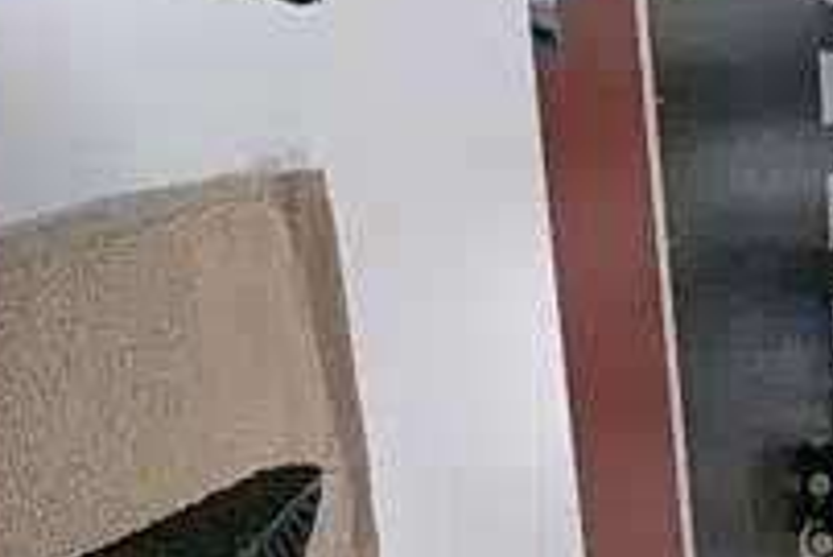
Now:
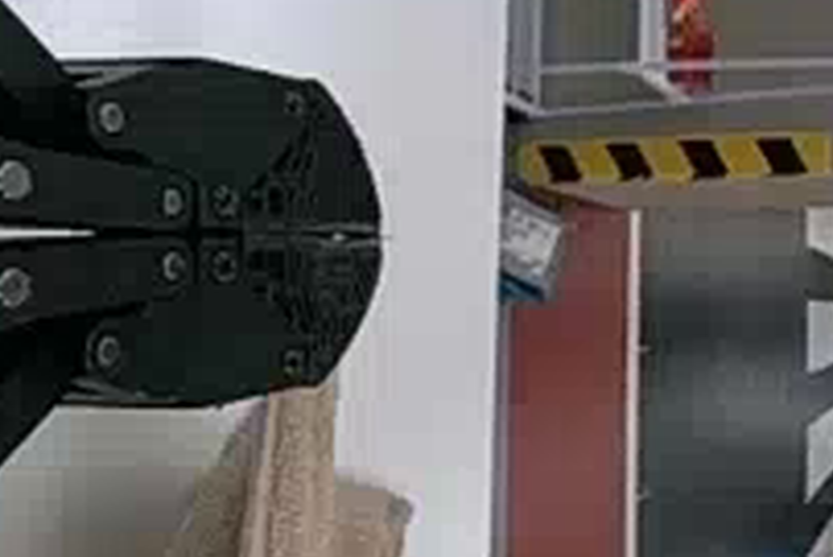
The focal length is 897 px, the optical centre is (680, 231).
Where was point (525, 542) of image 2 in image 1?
[565, 287]
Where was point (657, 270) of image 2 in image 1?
[666, 19]
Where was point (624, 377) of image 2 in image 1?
[643, 128]
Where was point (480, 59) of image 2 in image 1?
out of view
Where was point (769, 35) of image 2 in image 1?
out of view
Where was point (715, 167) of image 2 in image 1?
out of view
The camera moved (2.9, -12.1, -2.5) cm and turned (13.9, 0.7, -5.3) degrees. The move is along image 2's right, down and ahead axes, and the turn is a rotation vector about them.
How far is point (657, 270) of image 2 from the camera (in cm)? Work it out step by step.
In image 1: (666, 19)
Lens distortion: small
Corrected for the turn = (666, 19) rotated by (-13.9, -0.7, 5.3) degrees = (665, 239)
Disparity in y = 239 − 270 = -31 px
Pixels from centre = 239 − 231 = 8 px
Depth = (focal length × move down − pixels from centre × move ahead) ÷ disparity = (897 × (-12.1) − 8 × (-2.5)) ÷ (-31) = (-10853.7 − (-20)) ÷ (-31) = -10833.7 ÷ (-31) = 349.5 cm
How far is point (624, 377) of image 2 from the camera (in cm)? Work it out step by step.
In image 1: (643, 128)
Lens distortion: small
Corrected for the turn = (643, 128) rotated by (-13.9, -0.7, 5.3) degrees = (631, 343)
Disparity in y = 343 − 377 = -34 px
Pixels from centre = 343 − 231 = 112 px
Depth = (focal length × move down − pixels from centre × move ahead) ÷ disparity = (897 × (-12.1) − 112 × (-2.5)) ÷ (-34) = (-10853.7 − (-280)) ÷ (-34) = -10573.7 ÷ (-34) = 311.0 cm
